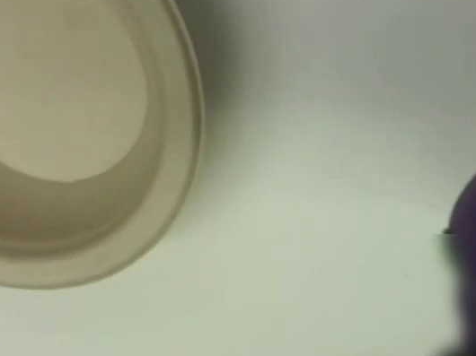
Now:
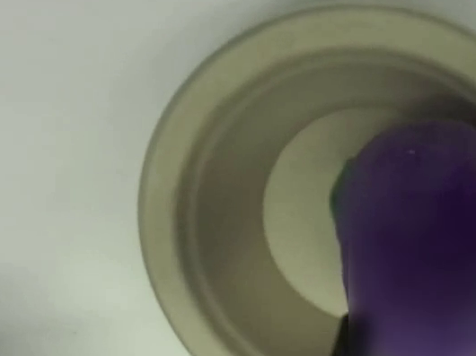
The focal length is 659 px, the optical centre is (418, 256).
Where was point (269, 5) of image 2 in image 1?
out of view
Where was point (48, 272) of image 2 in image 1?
out of view
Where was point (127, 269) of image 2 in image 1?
out of view
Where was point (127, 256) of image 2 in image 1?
out of view
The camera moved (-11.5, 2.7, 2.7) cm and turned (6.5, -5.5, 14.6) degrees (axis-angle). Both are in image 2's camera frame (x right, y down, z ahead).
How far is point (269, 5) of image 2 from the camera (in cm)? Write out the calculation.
In image 1: out of view, so can't triangulate
Depth by eye ≈ 24.2 cm
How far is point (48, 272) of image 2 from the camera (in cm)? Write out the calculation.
In image 1: out of view, so can't triangulate
Depth by eye ≈ 27.9 cm
